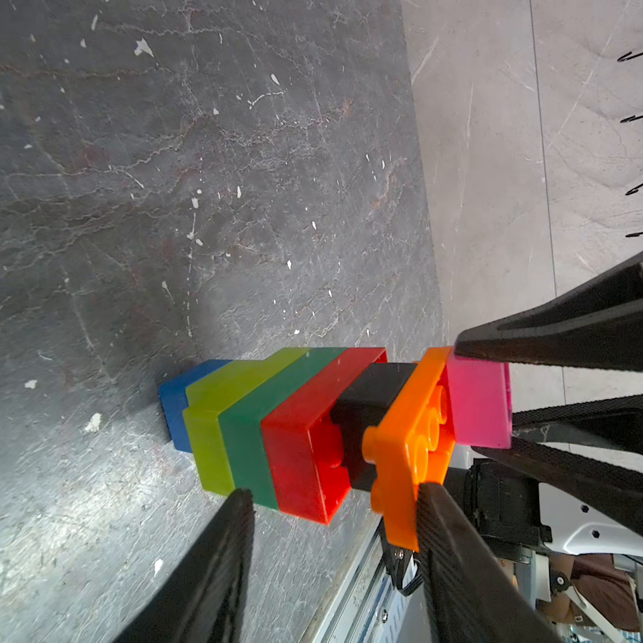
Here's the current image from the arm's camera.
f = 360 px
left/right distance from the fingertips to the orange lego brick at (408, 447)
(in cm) To line the gripper up with the orange lego brick at (408, 447), it needs to move 1.9 cm right.
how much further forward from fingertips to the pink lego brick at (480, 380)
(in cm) Projected onto the approach axis, the distance from the fingertips to the pink lego brick at (480, 380) comes to 3.9 cm.
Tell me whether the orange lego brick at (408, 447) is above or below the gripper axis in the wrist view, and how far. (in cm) Aligning the fingers with the orange lego brick at (408, 447), as seen in the wrist camera, takes a vertical move of 1.6 cm up.
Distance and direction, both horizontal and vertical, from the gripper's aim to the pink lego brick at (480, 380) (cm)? Getting the TCP in line with the pink lego brick at (480, 380) takes 5.1 cm right and 1.1 cm up.
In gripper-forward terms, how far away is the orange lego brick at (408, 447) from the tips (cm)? The axial distance from the jaws to the orange lego brick at (408, 447) is 0.5 cm.
